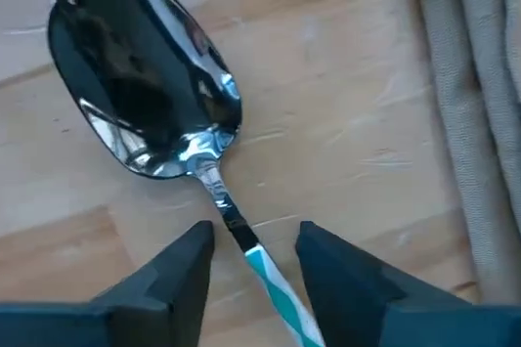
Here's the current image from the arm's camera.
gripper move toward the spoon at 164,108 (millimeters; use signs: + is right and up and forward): -26, 44, -10
